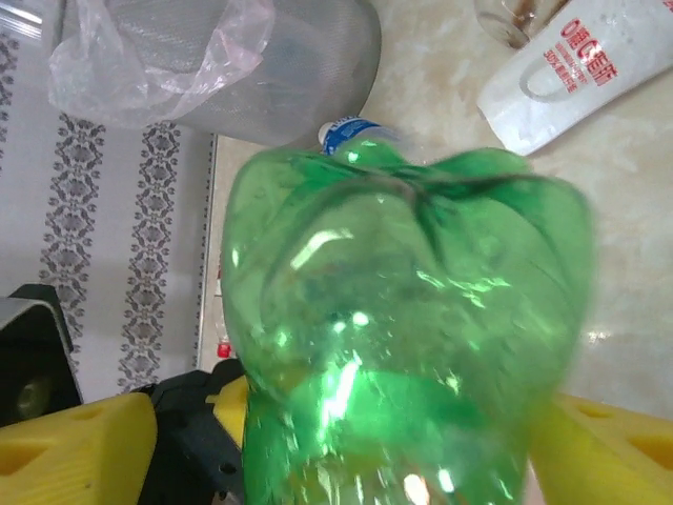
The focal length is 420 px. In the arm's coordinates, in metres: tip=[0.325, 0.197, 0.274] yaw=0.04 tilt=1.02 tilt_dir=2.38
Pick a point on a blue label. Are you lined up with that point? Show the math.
Blue label: pixel (347, 126)
Going straight down, the gripper lands at: (641, 366)
Error right in the picture ~ -0.200 m
Error up in the picture ~ 0.229 m
Picture right, in the arm's axes = (cos(yaw), sin(yaw)) = (cos(0.04), sin(0.04)) = (0.999, 0.040)
Picture up, in the arm's axes = (-sin(yaw), cos(yaw)) = (-0.040, 0.999)
Move = error right * picture right + error up * picture up = -0.200 * (0.999, 0.040) + 0.229 * (-0.040, 0.999) = (-0.209, 0.221) m
New position = tip + move = (0.325, 0.197) + (-0.209, 0.221) = (0.116, 0.418) m
Distance to move = sqrt((-0.209)**2 + 0.221**2) = 0.304 m
Lined up (within 0.02 m)? 0.304 >= 0.02, so no
